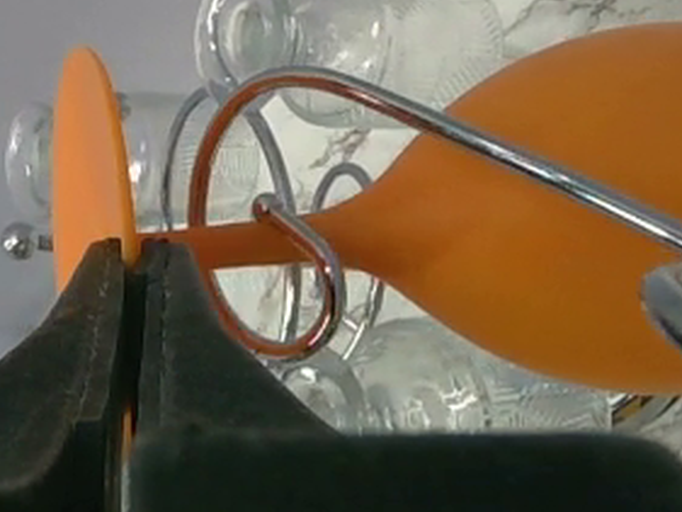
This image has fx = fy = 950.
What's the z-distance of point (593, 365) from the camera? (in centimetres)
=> approximately 19.0 centimetres
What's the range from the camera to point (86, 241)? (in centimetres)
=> approximately 16.2 centimetres
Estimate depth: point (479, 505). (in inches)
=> approximately 1.3 inches
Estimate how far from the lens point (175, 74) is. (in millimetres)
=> approximately 698 millimetres
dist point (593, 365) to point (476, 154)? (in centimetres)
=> approximately 4.8 centimetres
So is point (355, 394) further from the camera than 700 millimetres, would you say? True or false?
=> false
